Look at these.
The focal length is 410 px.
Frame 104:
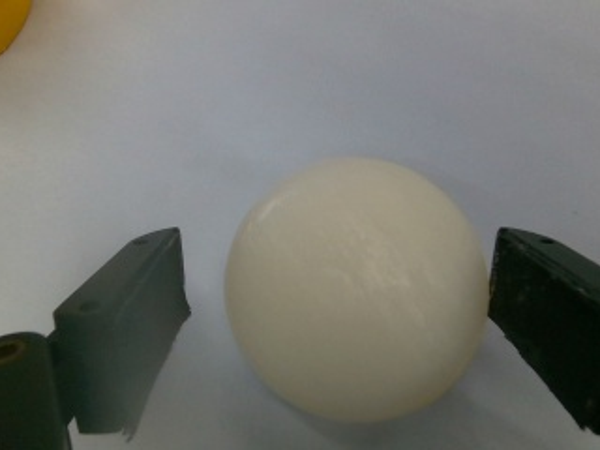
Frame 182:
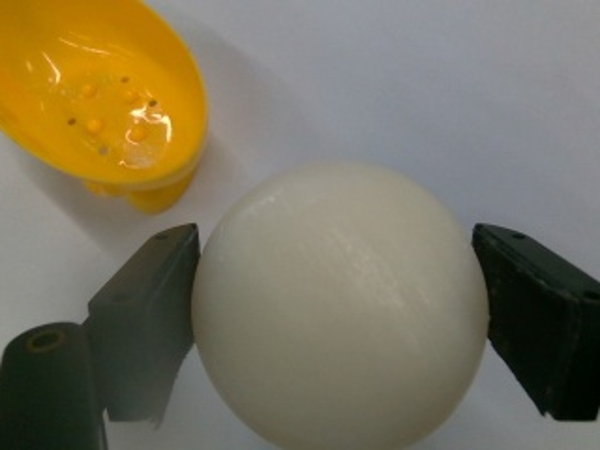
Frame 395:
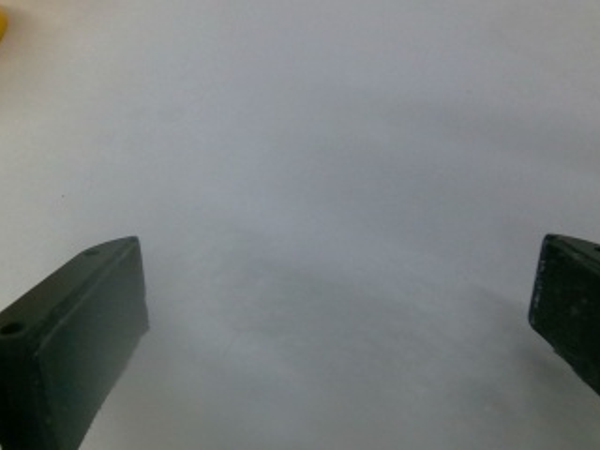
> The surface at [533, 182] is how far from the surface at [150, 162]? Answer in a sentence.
Going straight from the surface at [150, 162] to the surface at [533, 182] covers 133 millimeters.
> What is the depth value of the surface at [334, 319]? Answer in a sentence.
The surface at [334, 319] is at a depth of 117 millimeters.
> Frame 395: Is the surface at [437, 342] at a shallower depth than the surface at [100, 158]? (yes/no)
Yes
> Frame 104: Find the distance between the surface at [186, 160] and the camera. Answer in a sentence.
Relative to the camera, the surface at [186, 160] sits at a depth of 150 millimeters.
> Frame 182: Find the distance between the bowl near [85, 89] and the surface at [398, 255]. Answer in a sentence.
The distance separating the bowl near [85, 89] and the surface at [398, 255] is roughly 180 millimeters.
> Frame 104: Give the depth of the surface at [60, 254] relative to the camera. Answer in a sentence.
The camera depth at the surface at [60, 254] is 143 millimeters.
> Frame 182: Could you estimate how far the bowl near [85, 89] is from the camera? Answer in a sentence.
Seen from the camera, the bowl near [85, 89] lies at a depth of 192 millimeters.
